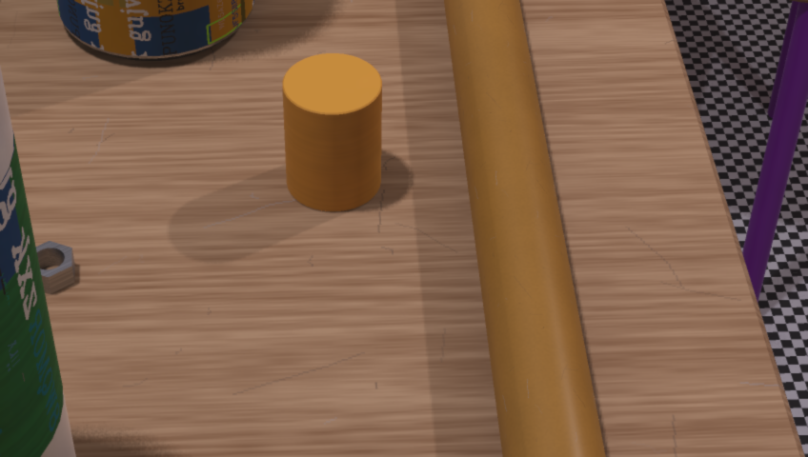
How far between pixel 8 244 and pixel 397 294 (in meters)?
0.15

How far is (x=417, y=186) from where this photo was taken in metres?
0.48

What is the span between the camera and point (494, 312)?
0.41 m

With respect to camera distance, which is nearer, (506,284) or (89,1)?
(506,284)

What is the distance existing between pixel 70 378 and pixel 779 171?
125.8 centimetres

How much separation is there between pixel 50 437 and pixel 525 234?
140 millimetres

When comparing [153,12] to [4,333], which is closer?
[4,333]

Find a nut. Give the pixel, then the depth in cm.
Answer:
(56,258), 44.8 cm

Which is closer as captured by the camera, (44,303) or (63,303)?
(44,303)

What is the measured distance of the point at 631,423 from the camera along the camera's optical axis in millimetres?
411

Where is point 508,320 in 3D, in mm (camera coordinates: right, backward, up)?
(27, -406, -23)

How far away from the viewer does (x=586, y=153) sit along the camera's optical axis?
490 mm

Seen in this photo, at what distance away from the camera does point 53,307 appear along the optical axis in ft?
1.44

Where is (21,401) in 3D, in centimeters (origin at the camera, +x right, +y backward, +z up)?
(-8.0, -33.4, -3.6)

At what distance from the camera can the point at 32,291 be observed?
32.8 centimetres

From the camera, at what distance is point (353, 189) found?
1.522 feet

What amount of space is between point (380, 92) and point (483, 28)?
5.8cm

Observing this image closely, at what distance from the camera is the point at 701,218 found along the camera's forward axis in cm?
46.9
